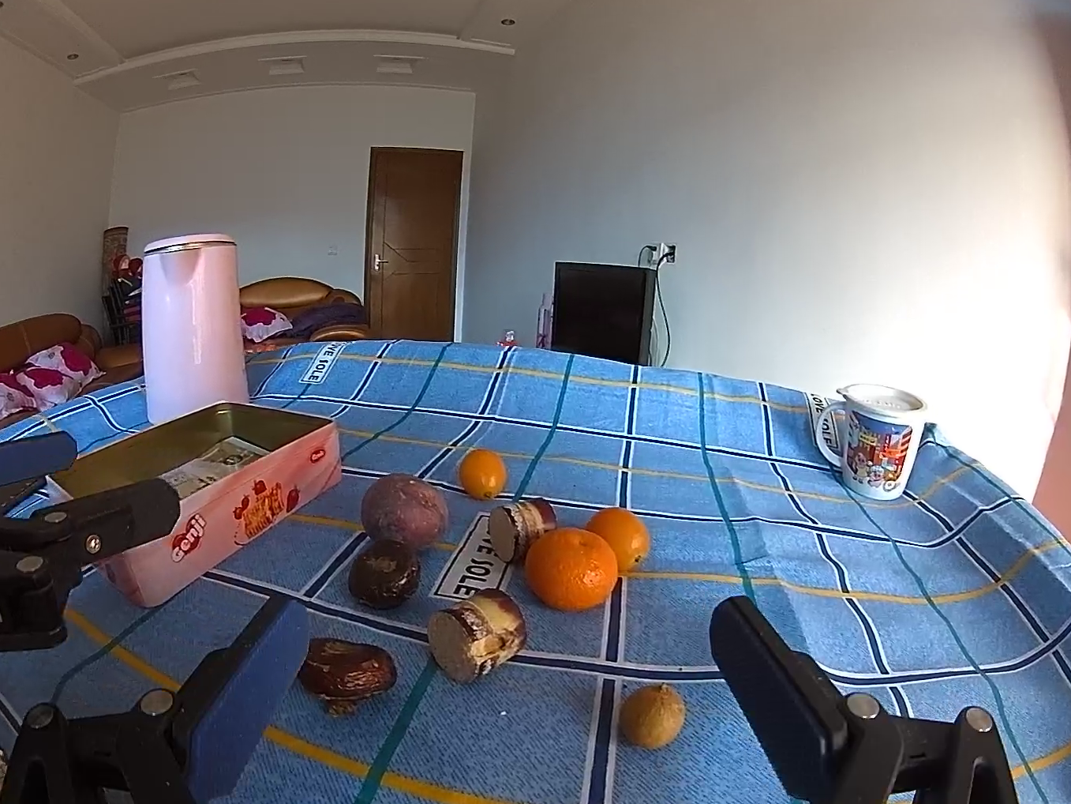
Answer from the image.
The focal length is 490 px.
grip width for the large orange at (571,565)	0.046 m
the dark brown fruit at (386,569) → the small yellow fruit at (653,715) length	0.141 m
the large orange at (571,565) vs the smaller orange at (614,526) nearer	the large orange
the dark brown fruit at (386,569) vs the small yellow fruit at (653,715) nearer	the small yellow fruit
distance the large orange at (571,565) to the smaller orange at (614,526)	0.052 m
